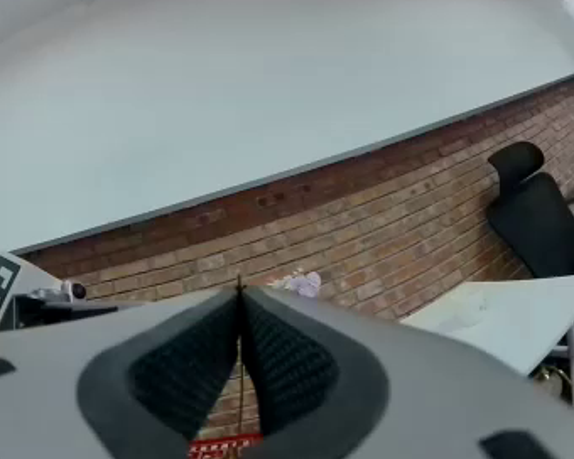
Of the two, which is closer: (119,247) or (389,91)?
(119,247)

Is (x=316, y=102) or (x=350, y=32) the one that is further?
(x=350, y=32)

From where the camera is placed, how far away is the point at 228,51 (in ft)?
3.22

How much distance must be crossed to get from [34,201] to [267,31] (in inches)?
55.04

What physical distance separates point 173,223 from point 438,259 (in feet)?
3.71

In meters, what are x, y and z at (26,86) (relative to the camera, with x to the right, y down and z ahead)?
(-1.494, -0.735, 0.839)

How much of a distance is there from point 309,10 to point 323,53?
354mm

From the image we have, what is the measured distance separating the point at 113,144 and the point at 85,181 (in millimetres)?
200

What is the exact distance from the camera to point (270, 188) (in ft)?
3.47

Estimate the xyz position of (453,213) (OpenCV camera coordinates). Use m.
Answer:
(0.772, -0.042, 1.124)

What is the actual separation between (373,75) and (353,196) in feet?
1.90

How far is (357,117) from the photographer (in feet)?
3.24

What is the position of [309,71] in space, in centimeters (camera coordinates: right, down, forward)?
(12.5, -69.5, 100.3)

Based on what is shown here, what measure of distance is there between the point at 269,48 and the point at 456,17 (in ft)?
4.45

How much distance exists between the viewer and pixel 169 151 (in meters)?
0.89

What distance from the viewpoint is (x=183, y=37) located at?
97.4 centimetres

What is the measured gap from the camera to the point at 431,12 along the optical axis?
3.851 feet

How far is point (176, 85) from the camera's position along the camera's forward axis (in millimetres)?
930

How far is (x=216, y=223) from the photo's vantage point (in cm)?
101.3

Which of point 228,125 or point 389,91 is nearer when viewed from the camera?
point 228,125

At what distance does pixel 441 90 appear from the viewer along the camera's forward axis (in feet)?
3.48
